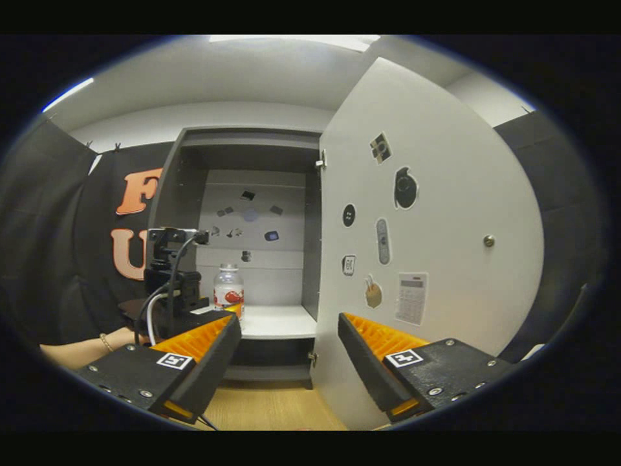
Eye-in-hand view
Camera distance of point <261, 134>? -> Close to 0.527 metres.
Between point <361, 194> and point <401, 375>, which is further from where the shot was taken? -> Farther: point <361, 194>
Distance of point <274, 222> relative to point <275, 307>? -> Roughly 0.365 metres in a straight line.
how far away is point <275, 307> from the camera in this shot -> Estimated at 0.729 metres.
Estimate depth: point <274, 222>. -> It's roughly 0.802 metres from the lens.
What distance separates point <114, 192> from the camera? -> 0.795 metres.
